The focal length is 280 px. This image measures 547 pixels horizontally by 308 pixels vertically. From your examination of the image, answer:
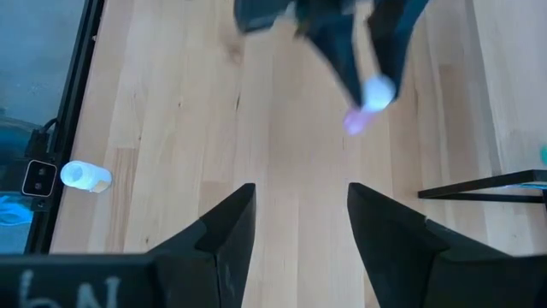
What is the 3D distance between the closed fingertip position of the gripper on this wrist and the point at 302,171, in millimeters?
304

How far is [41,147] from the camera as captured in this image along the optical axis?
36.2 centimetres

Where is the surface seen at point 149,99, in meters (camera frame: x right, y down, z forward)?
(-0.189, -0.079, 0.422)

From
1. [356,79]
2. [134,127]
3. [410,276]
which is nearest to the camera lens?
[410,276]

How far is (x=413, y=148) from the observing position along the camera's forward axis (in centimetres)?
43.1

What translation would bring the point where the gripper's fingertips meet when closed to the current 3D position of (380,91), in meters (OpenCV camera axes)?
(0.075, -0.066, 0.110)

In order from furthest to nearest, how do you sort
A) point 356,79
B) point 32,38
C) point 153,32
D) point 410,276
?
point 32,38 → point 153,32 → point 356,79 → point 410,276

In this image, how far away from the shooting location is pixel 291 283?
37.4 cm

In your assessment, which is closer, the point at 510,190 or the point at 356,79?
the point at 356,79

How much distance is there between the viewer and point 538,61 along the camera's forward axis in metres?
0.310

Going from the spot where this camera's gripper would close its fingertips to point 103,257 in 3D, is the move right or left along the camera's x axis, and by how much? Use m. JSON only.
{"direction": "left", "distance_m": 0.033}

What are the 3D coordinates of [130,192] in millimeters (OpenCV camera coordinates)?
(-203, 58, 389)

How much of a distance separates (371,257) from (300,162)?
1.078ft

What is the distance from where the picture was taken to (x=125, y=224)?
14.88 inches

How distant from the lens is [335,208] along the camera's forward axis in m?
0.402

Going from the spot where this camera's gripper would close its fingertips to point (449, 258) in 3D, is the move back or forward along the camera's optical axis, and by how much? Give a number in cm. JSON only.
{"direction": "back", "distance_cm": 5.3}

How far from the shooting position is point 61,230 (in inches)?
14.64

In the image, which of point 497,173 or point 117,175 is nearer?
point 497,173

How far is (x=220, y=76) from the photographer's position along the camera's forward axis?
437 mm

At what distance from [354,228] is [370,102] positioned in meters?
0.144

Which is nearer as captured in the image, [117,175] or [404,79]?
[117,175]

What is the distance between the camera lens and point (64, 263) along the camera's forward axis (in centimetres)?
3.3

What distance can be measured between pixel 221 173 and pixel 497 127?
13.23 inches

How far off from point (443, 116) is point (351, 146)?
6.51 inches

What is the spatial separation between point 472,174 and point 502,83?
0.178m

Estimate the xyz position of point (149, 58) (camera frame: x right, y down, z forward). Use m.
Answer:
(-0.197, -0.147, 0.437)

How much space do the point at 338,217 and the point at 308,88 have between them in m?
0.205
